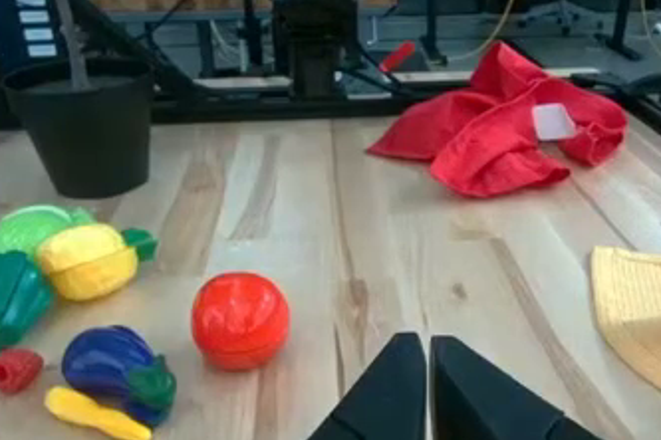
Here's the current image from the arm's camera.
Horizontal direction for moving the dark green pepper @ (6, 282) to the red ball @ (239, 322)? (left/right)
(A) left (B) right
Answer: B
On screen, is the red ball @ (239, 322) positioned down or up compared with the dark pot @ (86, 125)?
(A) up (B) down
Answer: B
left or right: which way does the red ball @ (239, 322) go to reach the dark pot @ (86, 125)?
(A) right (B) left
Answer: B
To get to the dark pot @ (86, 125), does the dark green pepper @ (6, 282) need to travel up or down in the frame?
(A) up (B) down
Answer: A
